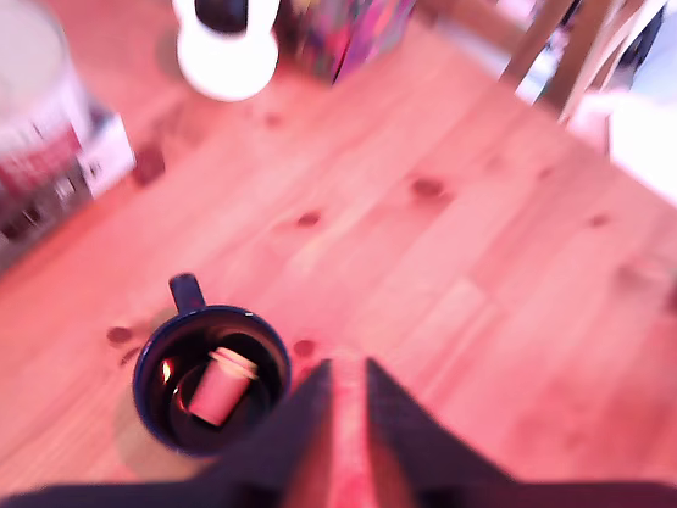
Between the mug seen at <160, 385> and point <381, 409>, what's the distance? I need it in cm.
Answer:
Around 25.8 cm
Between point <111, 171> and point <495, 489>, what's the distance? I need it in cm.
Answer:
Around 41.1 cm
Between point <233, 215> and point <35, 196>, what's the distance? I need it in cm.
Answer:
Around 13.8 cm
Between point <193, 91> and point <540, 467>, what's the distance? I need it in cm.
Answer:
Around 40.2 cm
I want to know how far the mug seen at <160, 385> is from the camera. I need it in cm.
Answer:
Around 33.0 cm
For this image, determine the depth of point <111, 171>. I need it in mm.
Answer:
Around 414 mm
